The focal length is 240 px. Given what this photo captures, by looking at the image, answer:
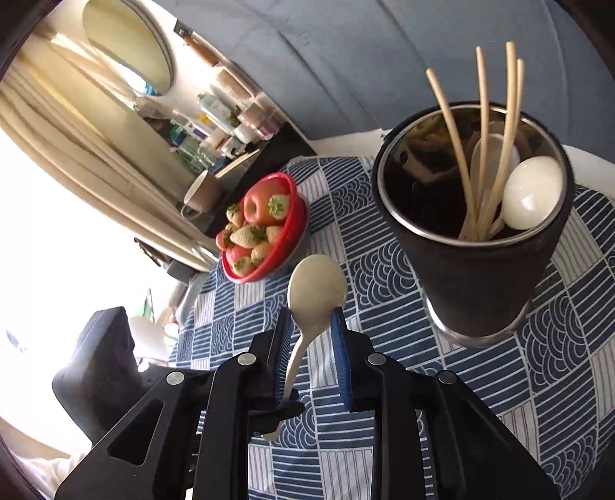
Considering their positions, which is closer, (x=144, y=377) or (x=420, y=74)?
(x=144, y=377)

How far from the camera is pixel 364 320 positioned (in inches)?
9.65

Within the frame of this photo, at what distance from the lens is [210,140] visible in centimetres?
69.0

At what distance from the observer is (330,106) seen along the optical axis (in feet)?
1.32

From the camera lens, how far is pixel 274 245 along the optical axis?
0.30 m

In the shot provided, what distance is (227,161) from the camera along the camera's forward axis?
664 millimetres

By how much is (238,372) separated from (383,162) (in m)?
0.12

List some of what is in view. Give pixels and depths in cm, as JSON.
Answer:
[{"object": "spoon", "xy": [316, 292], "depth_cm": 11.7}, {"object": "dark utensil cup", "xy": [473, 246], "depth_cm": 6.6}]

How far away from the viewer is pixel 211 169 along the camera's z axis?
730mm

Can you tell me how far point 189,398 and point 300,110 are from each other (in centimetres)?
54.9

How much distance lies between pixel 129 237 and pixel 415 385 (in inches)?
61.94

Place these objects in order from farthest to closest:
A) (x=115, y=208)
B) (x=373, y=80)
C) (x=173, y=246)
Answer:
(x=173, y=246) → (x=115, y=208) → (x=373, y=80)

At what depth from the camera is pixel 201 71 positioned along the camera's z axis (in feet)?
1.46

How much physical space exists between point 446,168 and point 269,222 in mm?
232

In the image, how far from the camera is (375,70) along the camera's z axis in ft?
0.86

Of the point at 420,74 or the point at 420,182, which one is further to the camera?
the point at 420,74

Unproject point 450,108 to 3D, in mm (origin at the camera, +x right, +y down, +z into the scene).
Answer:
(86, -88, 101)

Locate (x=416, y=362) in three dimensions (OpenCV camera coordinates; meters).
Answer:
(0.104, 0.101, 0.190)
